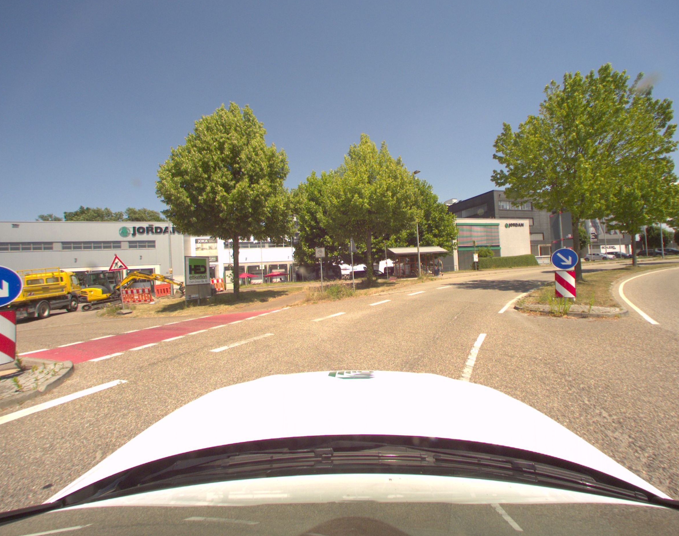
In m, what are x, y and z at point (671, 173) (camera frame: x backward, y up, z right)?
(-20.91, 7.29, 25.95)

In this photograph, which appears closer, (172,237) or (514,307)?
(514,307)

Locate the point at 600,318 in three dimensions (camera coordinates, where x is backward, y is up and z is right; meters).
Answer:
(-6.68, -1.24, 6.45)

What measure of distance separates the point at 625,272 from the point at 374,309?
2118 cm

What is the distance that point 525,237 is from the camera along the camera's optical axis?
131 ft

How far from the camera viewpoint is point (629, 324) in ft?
19.4

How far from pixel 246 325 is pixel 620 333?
8528 mm

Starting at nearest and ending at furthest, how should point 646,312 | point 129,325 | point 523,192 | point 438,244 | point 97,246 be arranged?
point 646,312
point 129,325
point 523,192
point 438,244
point 97,246

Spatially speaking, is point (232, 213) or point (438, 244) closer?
point (232, 213)

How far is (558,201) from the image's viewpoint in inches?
541

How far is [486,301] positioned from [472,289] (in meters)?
3.93

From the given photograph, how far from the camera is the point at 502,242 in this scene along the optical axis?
3869 centimetres

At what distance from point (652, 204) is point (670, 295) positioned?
707 inches

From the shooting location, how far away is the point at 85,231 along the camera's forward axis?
4020 cm

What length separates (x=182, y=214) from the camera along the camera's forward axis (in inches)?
495

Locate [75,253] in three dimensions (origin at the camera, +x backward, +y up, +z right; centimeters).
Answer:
(-3970, 199, -3639)

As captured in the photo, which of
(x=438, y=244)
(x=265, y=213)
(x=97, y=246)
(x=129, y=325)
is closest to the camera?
(x=129, y=325)

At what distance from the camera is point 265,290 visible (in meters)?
20.1

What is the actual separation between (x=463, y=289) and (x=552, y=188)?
618 centimetres

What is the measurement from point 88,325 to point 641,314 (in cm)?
1872

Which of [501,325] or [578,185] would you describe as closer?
[501,325]

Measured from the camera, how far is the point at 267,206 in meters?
13.4

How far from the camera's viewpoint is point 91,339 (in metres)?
7.93
